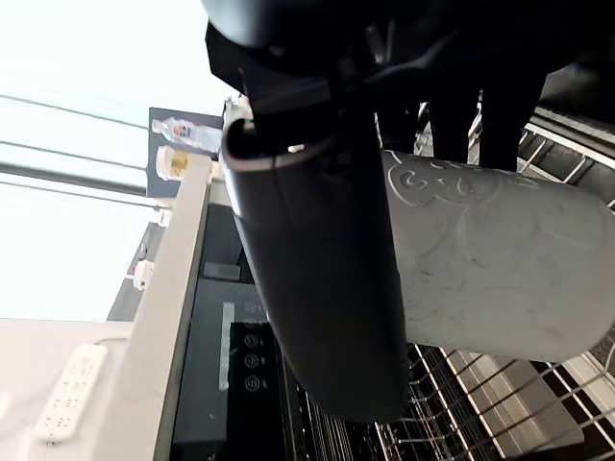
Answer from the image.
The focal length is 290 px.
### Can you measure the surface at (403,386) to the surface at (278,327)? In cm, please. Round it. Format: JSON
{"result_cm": 4}

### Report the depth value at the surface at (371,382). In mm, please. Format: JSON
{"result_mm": 66}

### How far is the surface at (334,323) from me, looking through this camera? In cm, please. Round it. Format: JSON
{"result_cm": 6}

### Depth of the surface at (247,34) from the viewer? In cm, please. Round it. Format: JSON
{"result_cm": 4}

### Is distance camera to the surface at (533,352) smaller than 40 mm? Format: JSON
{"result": false}

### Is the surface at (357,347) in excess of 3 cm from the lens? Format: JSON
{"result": true}

